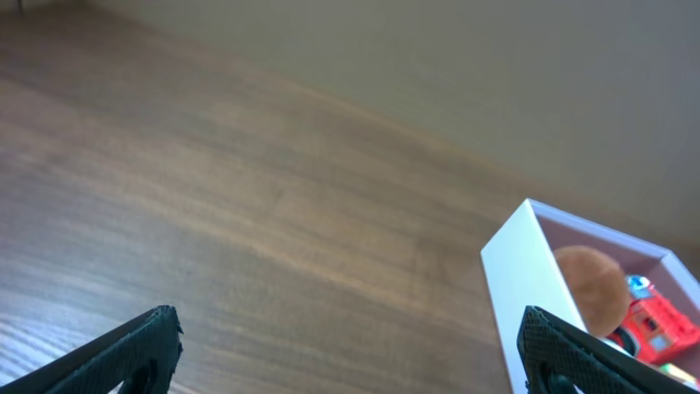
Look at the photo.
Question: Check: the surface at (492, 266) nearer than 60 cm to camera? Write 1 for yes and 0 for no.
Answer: 1

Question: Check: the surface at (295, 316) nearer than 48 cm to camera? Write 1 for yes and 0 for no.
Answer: 1

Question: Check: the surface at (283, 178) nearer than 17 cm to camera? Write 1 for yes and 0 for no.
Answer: 0

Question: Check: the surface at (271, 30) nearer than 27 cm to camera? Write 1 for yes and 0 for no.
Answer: 0

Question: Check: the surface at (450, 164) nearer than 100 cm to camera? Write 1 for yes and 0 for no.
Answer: 1

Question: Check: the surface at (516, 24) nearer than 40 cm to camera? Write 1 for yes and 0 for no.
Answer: 0

